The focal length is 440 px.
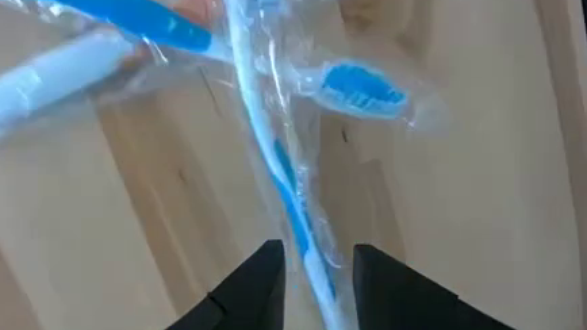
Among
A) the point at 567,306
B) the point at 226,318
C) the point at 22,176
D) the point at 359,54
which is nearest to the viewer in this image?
the point at 226,318

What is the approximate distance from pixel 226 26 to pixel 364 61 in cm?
5.2

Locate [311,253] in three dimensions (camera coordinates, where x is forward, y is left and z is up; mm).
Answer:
(159, -6, -32)

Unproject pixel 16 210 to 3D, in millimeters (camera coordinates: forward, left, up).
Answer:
(141, 92, -15)

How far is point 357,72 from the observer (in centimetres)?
15.7

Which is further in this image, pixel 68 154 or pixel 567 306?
pixel 567 306

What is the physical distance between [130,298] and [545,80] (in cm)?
18.2

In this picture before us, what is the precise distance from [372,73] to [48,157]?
0.377ft

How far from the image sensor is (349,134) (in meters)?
0.17

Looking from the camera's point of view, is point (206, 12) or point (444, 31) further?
point (444, 31)

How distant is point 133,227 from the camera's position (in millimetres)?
150

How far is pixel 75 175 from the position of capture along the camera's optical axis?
0.473 feet

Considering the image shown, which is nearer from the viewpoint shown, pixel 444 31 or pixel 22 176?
pixel 22 176

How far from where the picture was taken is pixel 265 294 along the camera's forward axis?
0.07 meters

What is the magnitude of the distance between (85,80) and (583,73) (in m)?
0.19

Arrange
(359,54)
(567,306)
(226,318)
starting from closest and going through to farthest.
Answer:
1. (226,318)
2. (359,54)
3. (567,306)

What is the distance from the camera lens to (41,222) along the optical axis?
0.470 feet

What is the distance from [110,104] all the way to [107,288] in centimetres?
6.4

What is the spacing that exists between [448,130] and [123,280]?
0.13 metres

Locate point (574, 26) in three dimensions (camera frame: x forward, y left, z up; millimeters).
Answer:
(181, -113, 56)

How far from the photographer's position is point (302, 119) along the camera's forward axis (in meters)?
0.16

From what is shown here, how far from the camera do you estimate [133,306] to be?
15.3 centimetres

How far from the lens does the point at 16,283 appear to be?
5.65 inches
